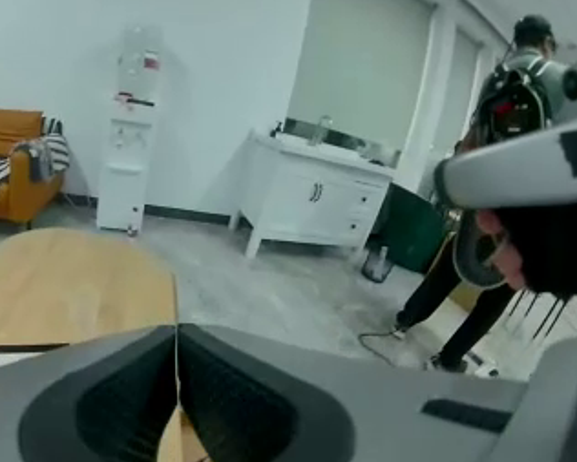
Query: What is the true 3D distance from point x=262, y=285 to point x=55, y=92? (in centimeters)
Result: Around 177.2 cm.
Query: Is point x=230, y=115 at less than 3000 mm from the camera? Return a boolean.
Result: True
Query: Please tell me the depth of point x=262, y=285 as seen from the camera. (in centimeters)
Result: Around 159.4 cm.
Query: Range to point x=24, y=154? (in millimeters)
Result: About 809 mm.
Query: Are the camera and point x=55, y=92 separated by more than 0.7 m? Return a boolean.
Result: True
